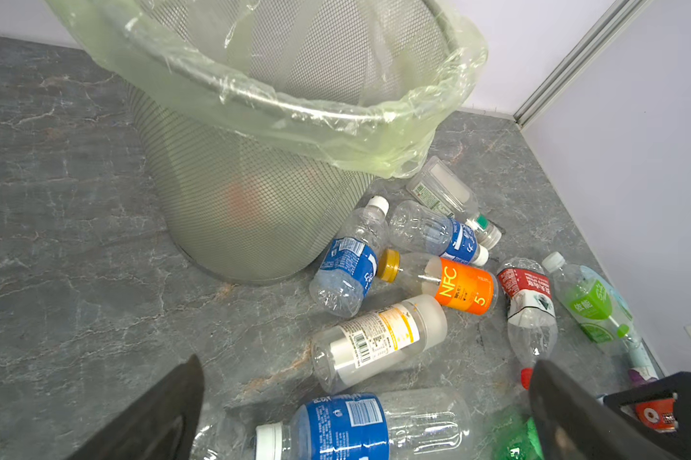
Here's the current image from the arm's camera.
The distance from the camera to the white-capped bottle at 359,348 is 33.8cm.
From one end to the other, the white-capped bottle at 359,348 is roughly 16.1cm.
